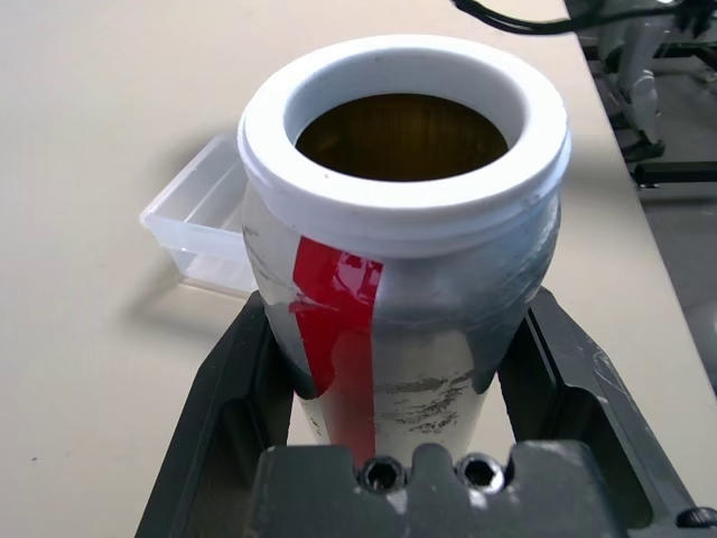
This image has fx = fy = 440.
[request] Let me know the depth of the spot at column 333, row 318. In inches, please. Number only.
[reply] 2.9
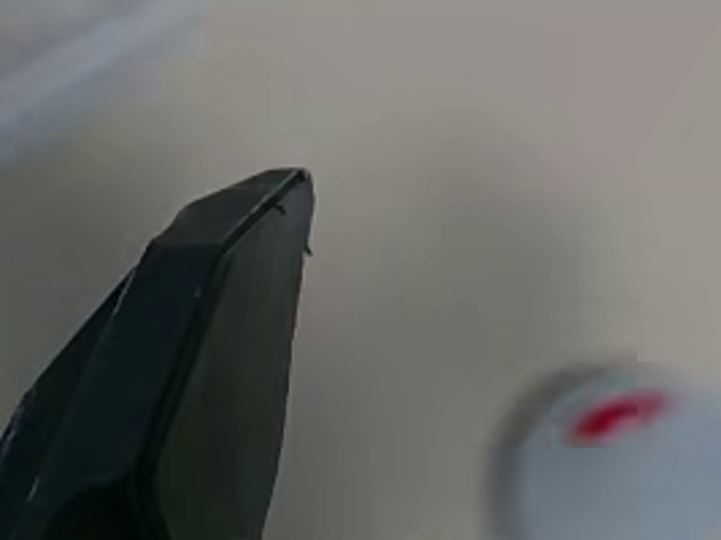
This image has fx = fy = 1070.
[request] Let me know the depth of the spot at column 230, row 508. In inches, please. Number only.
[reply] 3.9
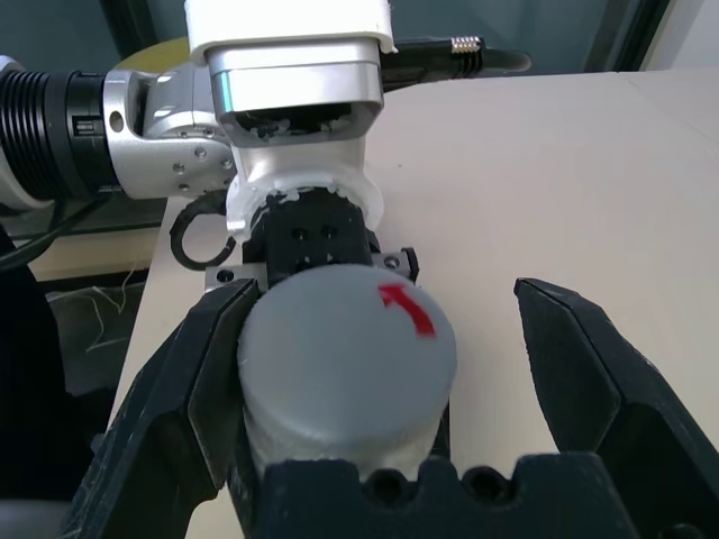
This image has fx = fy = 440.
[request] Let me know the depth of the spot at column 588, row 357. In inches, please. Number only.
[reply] 3.4
